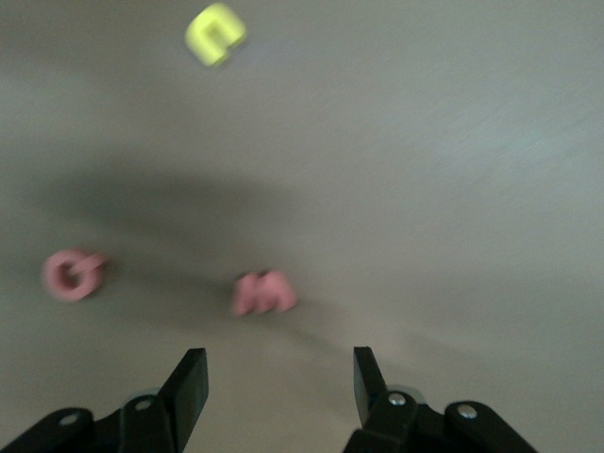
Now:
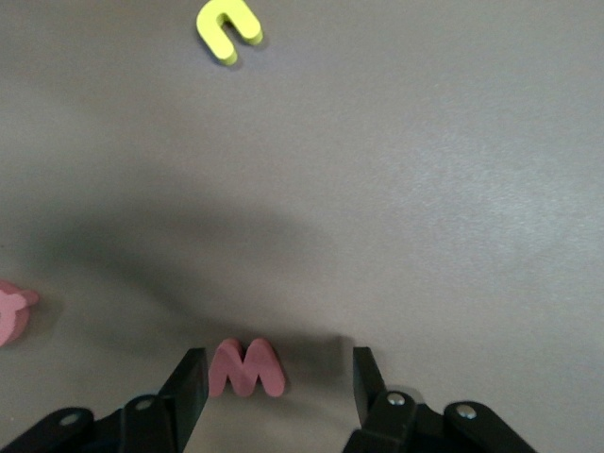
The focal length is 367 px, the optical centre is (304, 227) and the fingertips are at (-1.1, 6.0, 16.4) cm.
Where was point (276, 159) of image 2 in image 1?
[259, 138]
